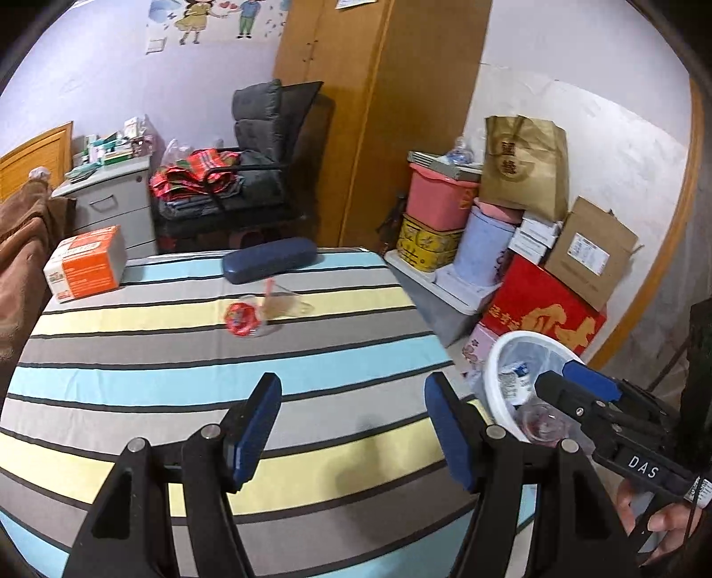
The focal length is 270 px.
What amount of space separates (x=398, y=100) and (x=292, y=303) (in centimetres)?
76.0

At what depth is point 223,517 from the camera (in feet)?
0.14

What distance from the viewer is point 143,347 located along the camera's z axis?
9.04 inches

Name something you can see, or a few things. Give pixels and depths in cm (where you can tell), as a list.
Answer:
- striped bed (133, 382): 19.6 cm
- clear plastic wrapper (285, 303)
- dark blue case (270, 265): 35.7 cm
- crumpled red wrapper (241, 318): 26.9 cm
- orange box (86, 269)

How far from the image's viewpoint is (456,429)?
0.257 ft

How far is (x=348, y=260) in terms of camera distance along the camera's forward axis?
0.43m

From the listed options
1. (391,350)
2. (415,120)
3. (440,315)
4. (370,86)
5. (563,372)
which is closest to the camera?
(563,372)

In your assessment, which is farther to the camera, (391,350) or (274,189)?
(274,189)

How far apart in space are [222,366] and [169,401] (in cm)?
6.5

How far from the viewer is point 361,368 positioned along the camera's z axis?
27.4cm

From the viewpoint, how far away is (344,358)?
0.917 ft

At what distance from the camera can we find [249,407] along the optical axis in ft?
0.29

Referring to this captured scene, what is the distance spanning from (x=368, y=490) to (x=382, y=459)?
0.03 metres

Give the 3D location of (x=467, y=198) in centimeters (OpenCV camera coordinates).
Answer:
(40.1, -38.0, 83.1)

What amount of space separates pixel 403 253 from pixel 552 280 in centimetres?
56.4

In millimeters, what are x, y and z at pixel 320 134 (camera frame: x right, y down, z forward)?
(-106, -603, 807)

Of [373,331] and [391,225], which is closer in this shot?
[373,331]

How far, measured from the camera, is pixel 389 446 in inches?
8.30
